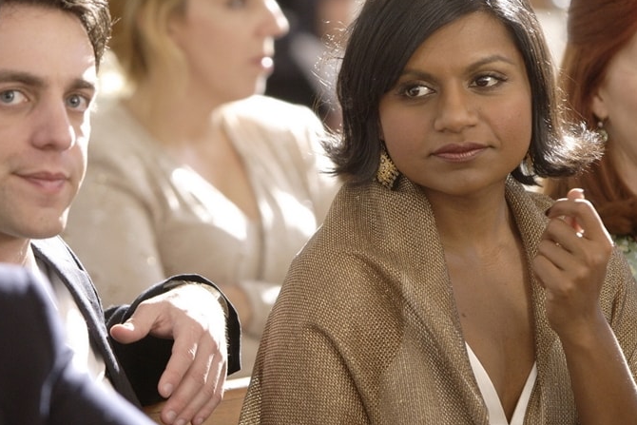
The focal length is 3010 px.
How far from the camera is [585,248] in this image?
13.3 feet

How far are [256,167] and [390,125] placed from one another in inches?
101

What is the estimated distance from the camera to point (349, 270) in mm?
4227

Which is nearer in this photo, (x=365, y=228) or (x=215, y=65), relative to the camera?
(x=365, y=228)

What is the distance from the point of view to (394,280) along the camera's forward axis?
13.9 feet

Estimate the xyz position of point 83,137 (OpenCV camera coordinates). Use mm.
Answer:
(-337, -108, 4325)

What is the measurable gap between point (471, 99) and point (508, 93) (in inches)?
2.7

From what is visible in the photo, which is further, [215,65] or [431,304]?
[215,65]

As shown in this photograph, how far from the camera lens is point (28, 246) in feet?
13.9

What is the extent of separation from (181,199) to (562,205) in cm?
250

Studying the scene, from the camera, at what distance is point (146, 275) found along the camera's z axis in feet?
20.3

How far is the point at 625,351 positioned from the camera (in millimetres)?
4496

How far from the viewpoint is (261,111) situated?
288 inches

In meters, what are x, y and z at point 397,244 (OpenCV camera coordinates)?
(0.11, 0.05, 4.29)

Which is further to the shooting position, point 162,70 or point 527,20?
point 162,70

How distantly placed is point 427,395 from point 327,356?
0.54 feet

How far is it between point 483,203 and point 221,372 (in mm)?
548

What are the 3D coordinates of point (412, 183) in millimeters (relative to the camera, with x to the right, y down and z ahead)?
(139, -42, 4463)

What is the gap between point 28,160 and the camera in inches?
164

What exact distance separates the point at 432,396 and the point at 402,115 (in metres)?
0.43

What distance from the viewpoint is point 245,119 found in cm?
721
